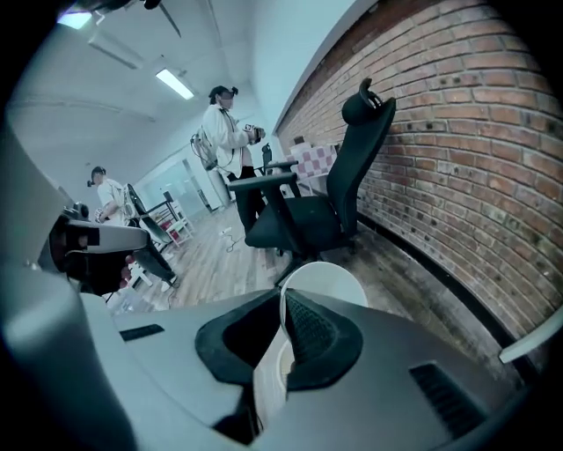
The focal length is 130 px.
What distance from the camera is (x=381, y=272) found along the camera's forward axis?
70.3 centimetres

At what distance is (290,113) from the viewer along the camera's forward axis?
1.701 meters

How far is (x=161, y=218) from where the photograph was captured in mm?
2556

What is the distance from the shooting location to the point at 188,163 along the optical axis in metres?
3.277

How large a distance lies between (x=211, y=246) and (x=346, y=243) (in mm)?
1826

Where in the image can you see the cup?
[333,280]

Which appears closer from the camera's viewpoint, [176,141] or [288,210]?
[288,210]

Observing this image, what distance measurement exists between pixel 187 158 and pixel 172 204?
1851mm

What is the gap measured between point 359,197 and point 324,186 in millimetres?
764

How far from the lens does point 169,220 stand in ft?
9.515

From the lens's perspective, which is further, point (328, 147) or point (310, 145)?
point (310, 145)

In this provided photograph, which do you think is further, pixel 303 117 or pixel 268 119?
pixel 268 119

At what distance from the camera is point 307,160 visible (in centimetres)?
106.2

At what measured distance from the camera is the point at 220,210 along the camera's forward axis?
369.7 centimetres

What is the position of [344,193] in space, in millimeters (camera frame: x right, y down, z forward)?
(251, -126, 511)

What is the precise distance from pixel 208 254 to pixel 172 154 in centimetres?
348.3

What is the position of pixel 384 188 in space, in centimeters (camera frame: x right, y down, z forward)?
(69.5, -24.6, 76.4)

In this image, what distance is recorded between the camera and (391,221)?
31.92 inches
